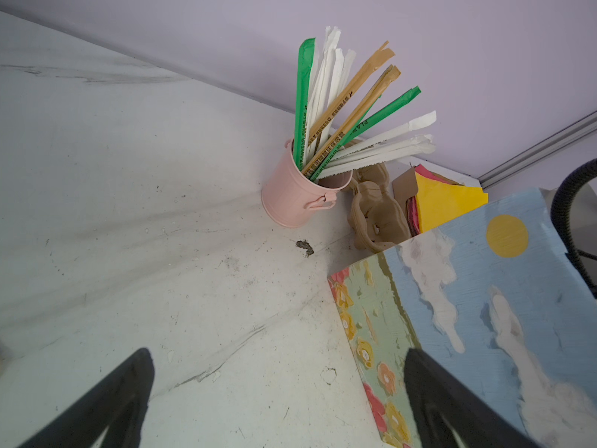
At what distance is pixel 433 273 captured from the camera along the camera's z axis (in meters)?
0.255

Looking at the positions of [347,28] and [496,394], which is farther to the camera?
[347,28]

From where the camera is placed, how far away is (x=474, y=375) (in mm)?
230

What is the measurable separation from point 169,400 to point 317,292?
8.70 inches

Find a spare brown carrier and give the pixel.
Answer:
(372, 217)

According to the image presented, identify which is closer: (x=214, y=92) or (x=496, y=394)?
(x=496, y=394)

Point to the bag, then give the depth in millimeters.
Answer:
(474, 310), 227 millimeters

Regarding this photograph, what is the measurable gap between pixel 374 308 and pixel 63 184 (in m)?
0.407

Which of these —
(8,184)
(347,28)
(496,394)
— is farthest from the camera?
(347,28)

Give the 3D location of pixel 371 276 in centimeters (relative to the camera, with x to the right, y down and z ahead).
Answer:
(9.0, 6.1, 32.5)

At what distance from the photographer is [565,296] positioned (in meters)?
0.178

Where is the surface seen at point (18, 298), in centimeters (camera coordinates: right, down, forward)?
(-27.7, 6.9, 23.2)

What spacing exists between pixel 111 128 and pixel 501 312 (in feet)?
1.577

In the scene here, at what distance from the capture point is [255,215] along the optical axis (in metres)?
0.387

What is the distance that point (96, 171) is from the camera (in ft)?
1.007

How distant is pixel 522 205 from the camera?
195 millimetres

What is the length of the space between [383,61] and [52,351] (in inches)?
17.06

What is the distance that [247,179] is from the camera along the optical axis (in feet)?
1.329

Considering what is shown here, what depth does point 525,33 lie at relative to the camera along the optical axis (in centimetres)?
44.5
